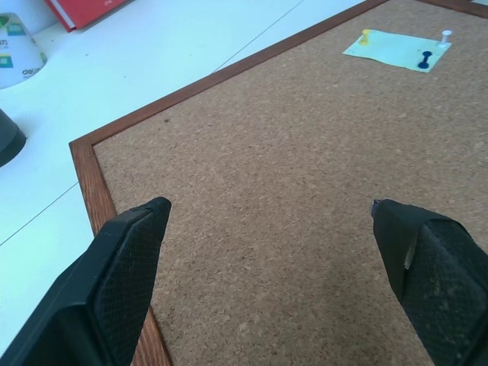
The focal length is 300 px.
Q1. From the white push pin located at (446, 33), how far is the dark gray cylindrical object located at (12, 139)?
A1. 39.7 centimetres

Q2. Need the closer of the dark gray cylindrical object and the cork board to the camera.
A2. The cork board

